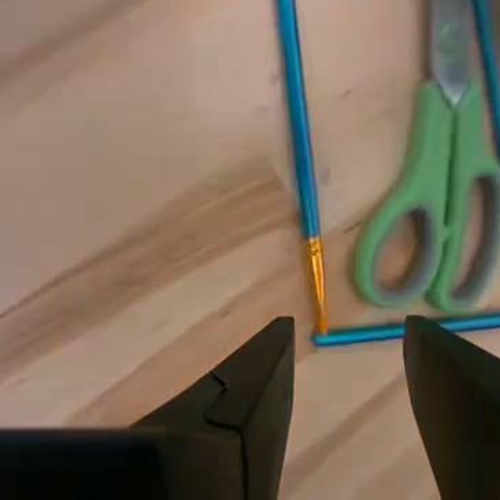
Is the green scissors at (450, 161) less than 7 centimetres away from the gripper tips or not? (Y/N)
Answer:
N
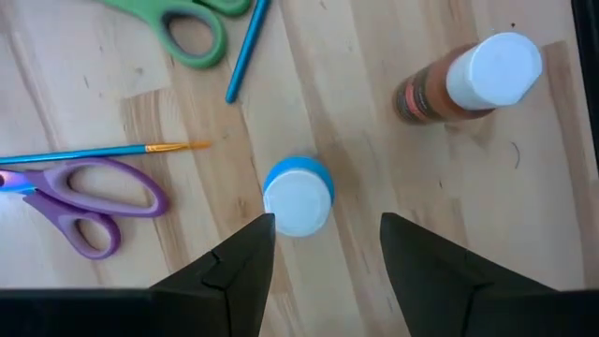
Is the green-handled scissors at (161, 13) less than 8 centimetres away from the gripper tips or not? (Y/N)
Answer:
N
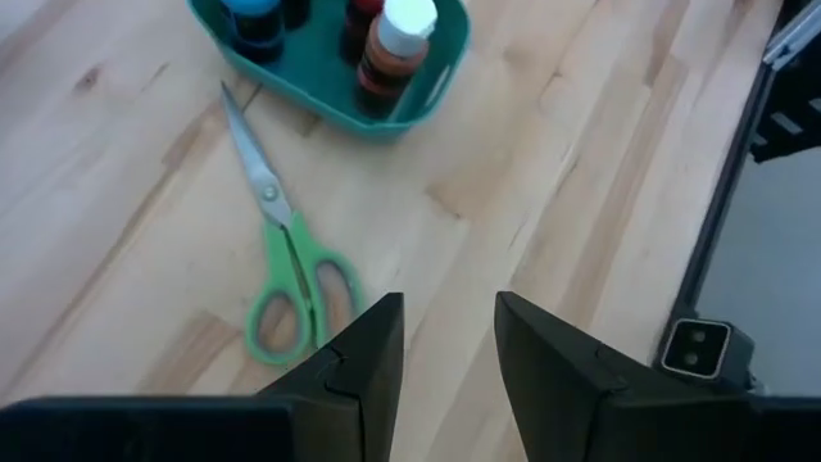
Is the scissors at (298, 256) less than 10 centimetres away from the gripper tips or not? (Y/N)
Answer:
N
